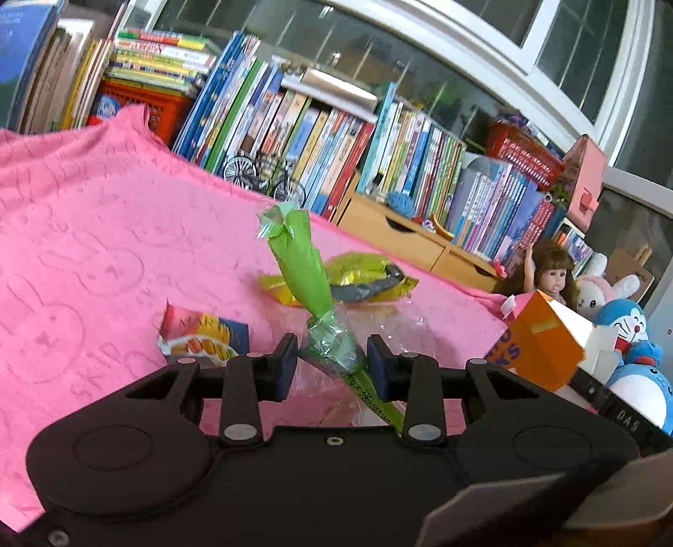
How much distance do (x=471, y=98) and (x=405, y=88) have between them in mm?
199

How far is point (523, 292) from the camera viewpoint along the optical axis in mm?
620

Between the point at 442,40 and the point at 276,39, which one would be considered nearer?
the point at 442,40

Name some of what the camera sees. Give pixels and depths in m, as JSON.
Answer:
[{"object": "small colourful snack packet", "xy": [202, 337], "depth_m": 0.198}, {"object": "pink blanket", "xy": [97, 236], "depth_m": 0.257}, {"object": "toy bicycle", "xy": [265, 177], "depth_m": 0.598}, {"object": "yellow foil wrapper", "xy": [358, 278], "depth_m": 0.271}]

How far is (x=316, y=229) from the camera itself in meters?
0.56

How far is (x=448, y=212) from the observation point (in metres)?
0.69

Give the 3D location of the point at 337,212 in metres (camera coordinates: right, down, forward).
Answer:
(0.005, -0.108, 0.624)

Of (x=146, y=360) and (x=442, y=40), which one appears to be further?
(x=442, y=40)

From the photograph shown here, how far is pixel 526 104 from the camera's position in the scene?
0.67m

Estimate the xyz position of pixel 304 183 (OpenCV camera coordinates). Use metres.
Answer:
(-0.061, -0.169, 0.625)

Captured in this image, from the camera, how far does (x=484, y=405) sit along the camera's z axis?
67 mm

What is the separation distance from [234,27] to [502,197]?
0.86 metres

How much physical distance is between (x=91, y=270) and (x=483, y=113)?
3.214 feet

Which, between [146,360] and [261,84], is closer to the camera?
[146,360]

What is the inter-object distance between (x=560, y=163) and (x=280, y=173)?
68.4 cm

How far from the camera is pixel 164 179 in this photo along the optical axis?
44.5 cm

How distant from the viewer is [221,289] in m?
0.30

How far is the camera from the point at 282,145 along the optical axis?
0.59m
